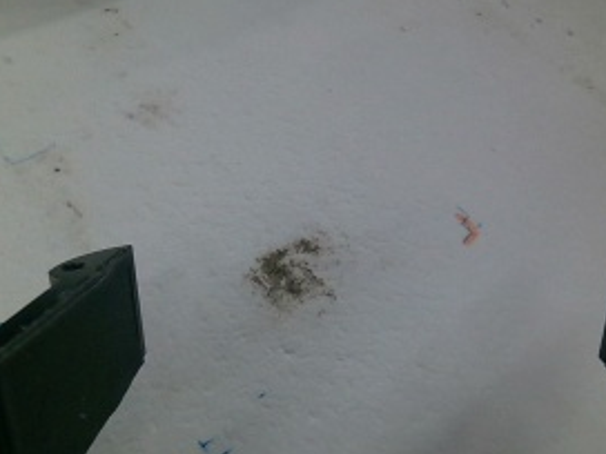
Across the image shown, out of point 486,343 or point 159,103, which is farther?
point 159,103

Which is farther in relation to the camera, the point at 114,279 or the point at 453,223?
the point at 453,223

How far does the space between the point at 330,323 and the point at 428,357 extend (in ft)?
0.091

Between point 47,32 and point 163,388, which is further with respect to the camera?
point 47,32

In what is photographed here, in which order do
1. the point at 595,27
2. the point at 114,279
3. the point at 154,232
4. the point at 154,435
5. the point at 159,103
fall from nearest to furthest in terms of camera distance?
the point at 114,279 → the point at 154,435 → the point at 154,232 → the point at 159,103 → the point at 595,27

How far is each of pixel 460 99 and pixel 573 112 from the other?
45mm

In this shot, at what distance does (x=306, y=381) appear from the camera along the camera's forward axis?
121mm

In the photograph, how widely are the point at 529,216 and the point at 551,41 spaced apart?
3.74 inches

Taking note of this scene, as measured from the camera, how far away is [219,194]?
148 millimetres

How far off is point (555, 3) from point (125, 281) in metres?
0.224

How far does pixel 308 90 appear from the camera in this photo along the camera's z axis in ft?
0.570

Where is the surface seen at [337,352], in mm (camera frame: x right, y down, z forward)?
(9, 33, 126)

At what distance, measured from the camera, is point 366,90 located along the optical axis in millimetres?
176

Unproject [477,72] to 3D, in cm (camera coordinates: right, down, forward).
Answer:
(6.8, -6.0, 18.6)

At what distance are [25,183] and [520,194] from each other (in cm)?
15.3

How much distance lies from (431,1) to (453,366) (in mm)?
159

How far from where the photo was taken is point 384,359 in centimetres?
12.6

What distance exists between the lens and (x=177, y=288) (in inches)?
5.15

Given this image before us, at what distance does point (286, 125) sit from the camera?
0.164 metres

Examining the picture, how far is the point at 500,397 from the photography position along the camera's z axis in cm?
12.3

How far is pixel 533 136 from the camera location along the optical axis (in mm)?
171

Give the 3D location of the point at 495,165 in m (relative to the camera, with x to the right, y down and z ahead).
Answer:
(0.066, -0.021, 0.162)

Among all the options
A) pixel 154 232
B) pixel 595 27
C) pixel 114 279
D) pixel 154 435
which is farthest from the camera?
pixel 595 27
